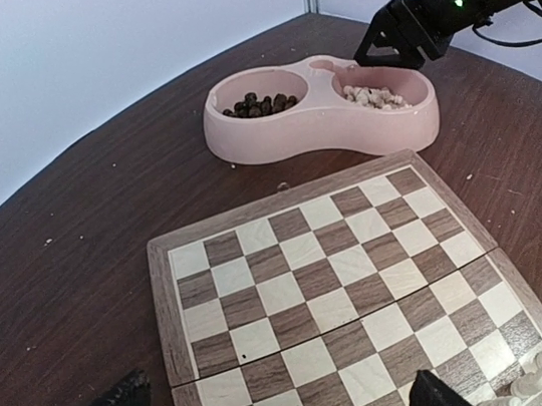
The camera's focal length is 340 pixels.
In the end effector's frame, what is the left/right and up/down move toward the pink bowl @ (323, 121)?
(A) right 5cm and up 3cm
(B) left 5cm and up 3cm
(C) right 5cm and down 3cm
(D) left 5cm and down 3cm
(A)
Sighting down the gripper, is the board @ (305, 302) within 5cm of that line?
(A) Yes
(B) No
(B)
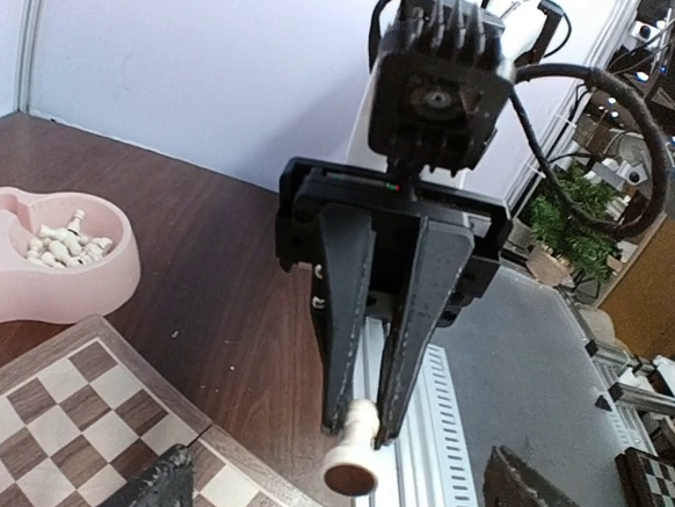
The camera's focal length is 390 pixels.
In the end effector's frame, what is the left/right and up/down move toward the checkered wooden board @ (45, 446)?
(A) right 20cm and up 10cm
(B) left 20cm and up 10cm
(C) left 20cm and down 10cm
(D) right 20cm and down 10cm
(C)
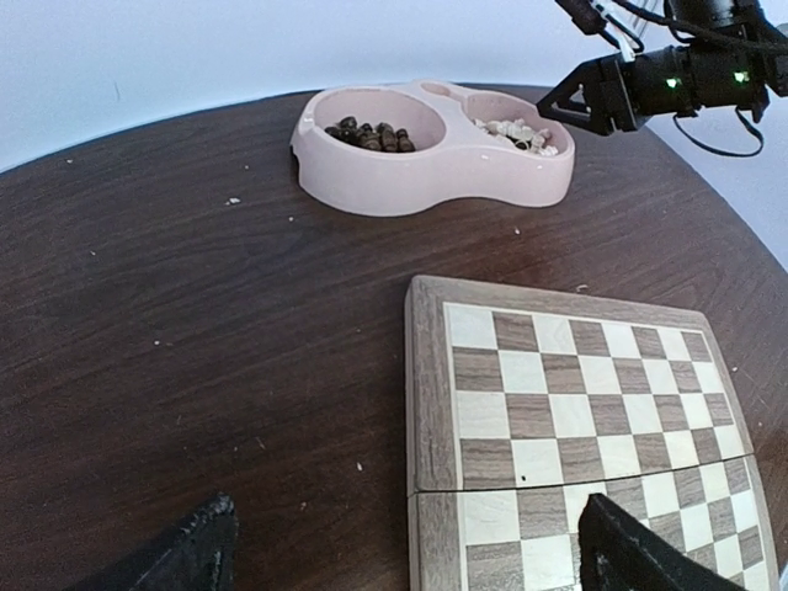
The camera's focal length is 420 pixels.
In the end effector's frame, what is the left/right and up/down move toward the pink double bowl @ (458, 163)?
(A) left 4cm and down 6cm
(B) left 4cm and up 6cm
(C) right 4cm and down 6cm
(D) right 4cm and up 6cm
(D)
